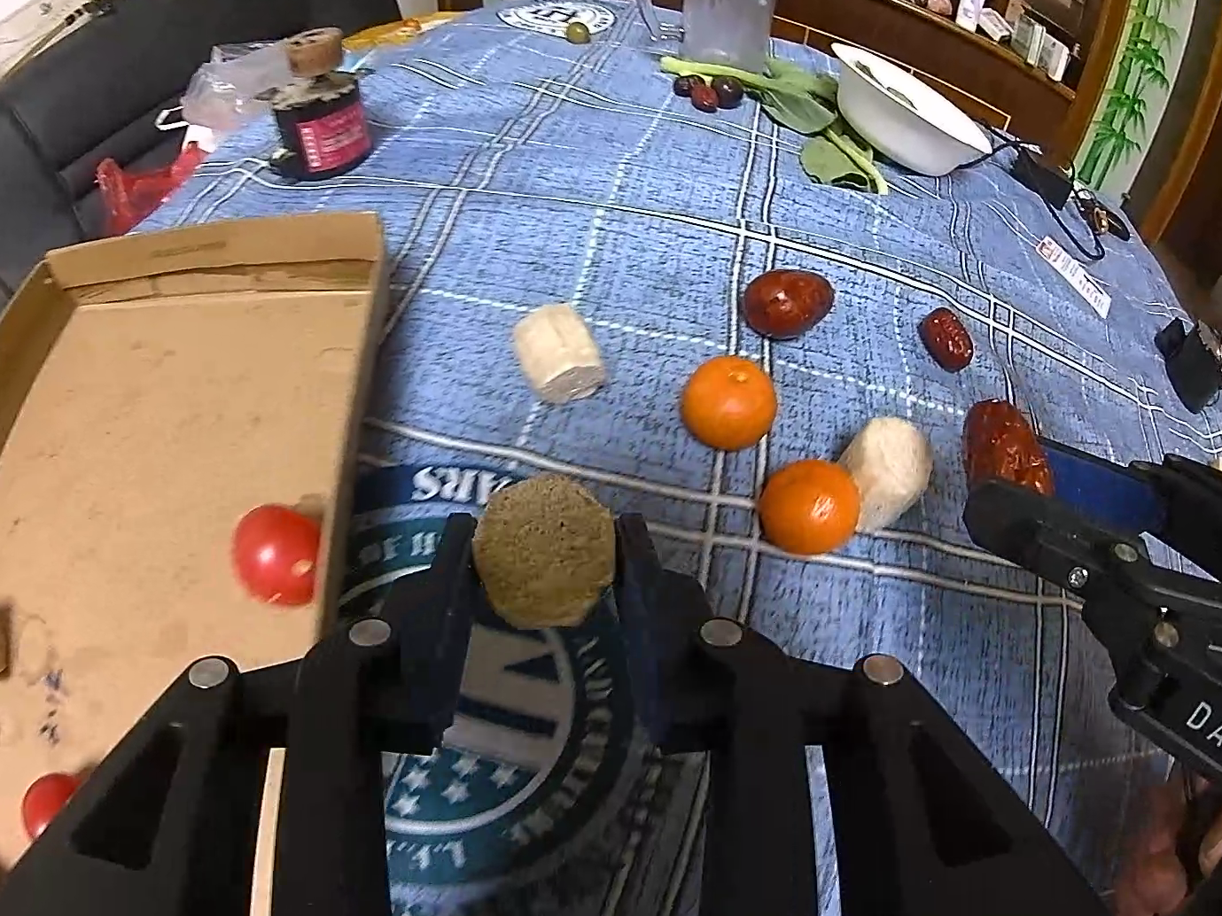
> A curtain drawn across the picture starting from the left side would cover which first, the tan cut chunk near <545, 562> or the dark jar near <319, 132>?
the dark jar
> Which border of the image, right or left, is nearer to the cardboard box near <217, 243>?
left
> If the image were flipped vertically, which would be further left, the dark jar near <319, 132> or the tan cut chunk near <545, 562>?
the dark jar
